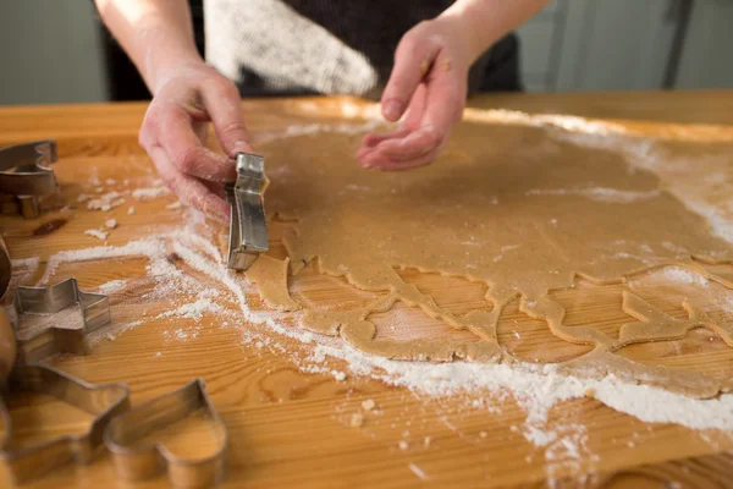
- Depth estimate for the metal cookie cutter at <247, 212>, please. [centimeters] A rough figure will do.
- The camera depth at the metal cookie cutter at <247, 212> is 51 centimeters.
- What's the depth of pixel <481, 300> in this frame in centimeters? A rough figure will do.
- Pixel <481, 300> lies at roughly 49 centimeters from the camera.
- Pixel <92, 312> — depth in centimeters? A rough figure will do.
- In camera coordinates, pixel <92, 312> has a depth of 45 centimeters.
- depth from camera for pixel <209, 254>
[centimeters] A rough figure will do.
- From the lens, pixel <209, 254> is about 52 centimeters away.
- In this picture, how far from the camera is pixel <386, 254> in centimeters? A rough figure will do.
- In camera coordinates, pixel <386, 254> has a depth of 53 centimeters.
